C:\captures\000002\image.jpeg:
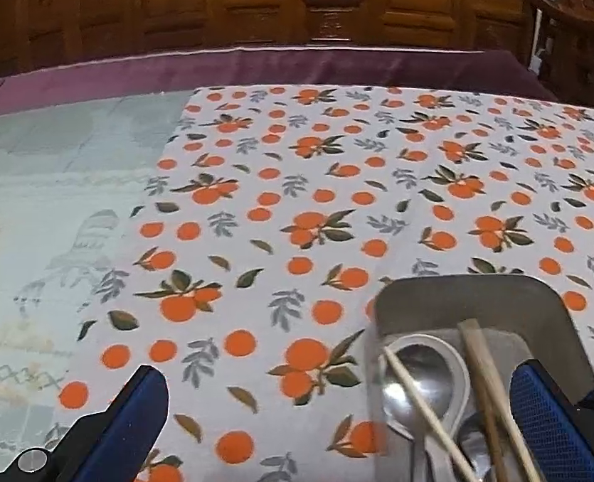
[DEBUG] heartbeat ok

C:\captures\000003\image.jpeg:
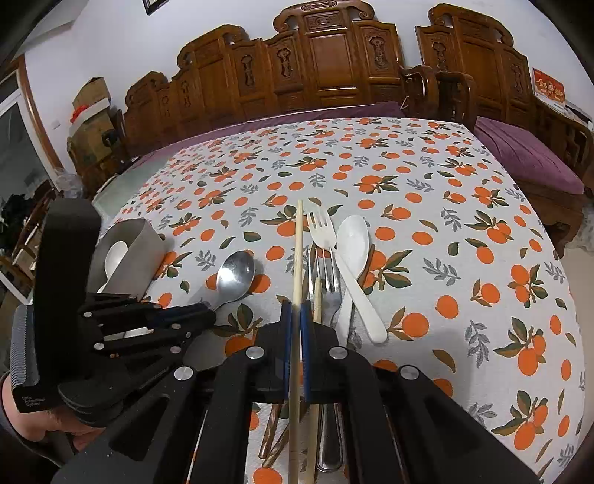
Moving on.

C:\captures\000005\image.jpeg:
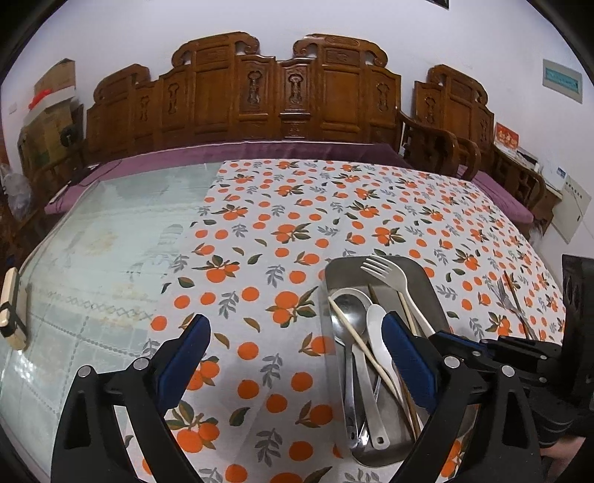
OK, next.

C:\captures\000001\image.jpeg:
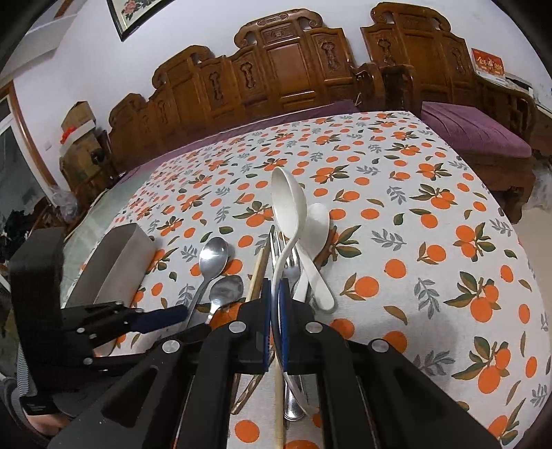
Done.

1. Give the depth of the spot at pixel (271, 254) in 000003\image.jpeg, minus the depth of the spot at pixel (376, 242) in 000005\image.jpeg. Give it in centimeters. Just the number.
-11.4
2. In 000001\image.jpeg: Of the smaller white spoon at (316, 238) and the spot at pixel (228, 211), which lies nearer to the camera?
smaller white spoon at (316, 238)
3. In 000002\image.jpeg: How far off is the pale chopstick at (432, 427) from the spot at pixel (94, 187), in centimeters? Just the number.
40.1
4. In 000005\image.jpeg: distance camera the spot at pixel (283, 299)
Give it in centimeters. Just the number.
26.8
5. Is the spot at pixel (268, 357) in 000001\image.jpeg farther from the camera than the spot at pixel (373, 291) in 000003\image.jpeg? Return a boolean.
false
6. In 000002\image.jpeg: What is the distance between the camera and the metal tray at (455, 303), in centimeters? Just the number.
26.3
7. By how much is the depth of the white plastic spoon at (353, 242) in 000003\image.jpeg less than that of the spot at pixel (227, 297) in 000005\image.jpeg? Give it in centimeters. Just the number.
6.0
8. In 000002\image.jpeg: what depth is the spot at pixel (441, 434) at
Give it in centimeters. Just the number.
20.5
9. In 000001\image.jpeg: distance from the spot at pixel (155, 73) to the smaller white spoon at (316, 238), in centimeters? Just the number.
167.0
